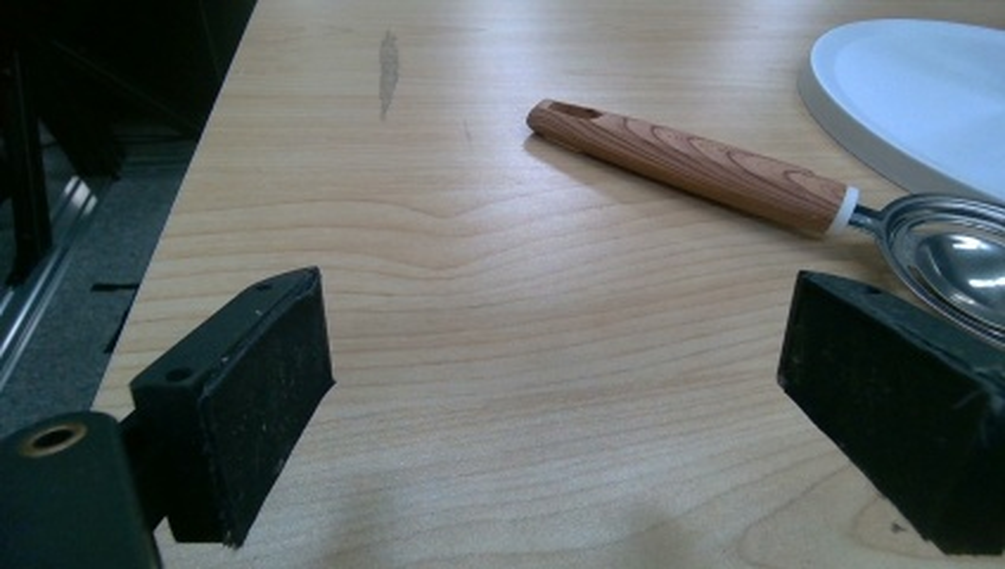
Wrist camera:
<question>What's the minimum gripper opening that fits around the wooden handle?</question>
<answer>18 mm</answer>
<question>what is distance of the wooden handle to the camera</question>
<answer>180 mm</answer>
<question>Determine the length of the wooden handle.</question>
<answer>120 mm</answer>
